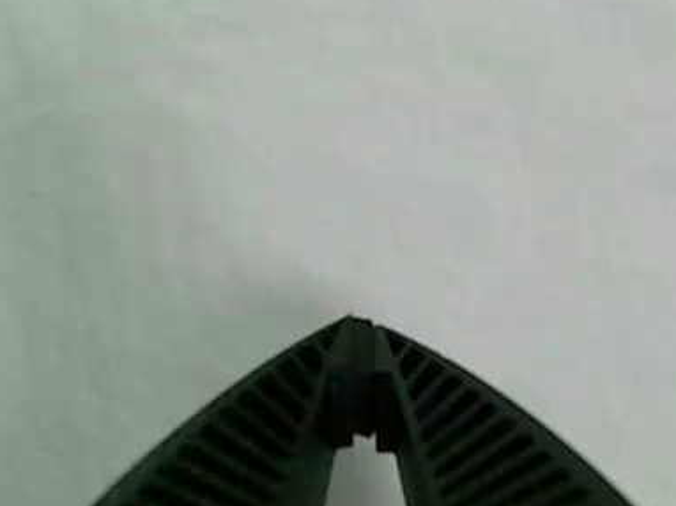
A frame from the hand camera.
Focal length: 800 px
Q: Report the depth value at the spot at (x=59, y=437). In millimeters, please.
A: About 174 mm.
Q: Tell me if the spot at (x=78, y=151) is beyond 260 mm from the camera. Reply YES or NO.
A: NO
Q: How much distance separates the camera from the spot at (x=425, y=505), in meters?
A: Depth: 0.093 m.
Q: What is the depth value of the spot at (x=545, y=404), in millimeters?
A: Somewhere near 139 mm.
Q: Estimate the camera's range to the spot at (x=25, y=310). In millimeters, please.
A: Roughly 180 mm from the viewpoint.
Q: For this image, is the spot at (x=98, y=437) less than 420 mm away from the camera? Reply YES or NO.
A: YES
